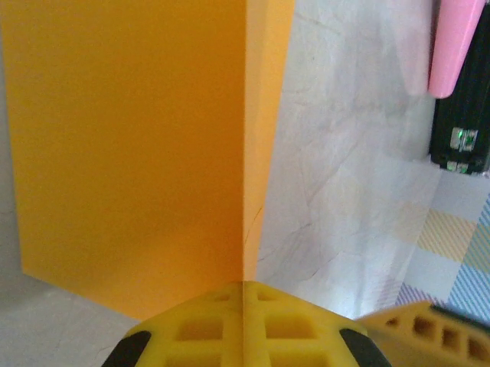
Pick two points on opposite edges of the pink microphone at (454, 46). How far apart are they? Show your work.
Real span ≈ 2.7 cm
Endpoints: (436, 39), (467, 51)
Span in the image = sqrt((467 - 436)^2 + (51 - 39)^2) = 33 px
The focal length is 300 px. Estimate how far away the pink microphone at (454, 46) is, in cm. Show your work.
Distance = focal length * real span / span in the image = 300 * 2.7 / 33 = 24.5 cm
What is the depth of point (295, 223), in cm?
18.0
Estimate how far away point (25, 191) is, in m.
0.072
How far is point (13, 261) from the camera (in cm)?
7.5
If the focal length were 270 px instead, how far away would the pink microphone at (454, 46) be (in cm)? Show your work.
Distance = focal length * real span / span in the image = 270 * 2.7 / 33 = 22.1 cm
